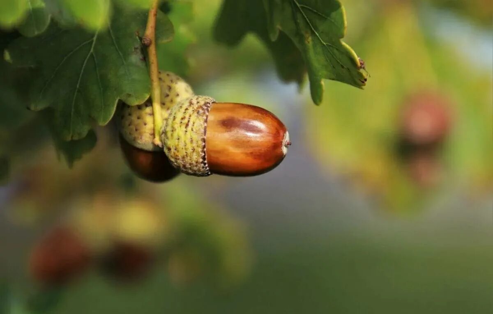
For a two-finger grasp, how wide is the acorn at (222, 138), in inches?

0.6 in

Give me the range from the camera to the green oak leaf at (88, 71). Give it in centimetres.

Roughly 20.7 cm.

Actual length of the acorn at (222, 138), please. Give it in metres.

Somewhere around 0.029 m.

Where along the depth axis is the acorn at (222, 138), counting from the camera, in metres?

The acorn at (222, 138) sits about 0.206 m away.

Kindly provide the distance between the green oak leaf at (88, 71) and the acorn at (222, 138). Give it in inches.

~1.3 in

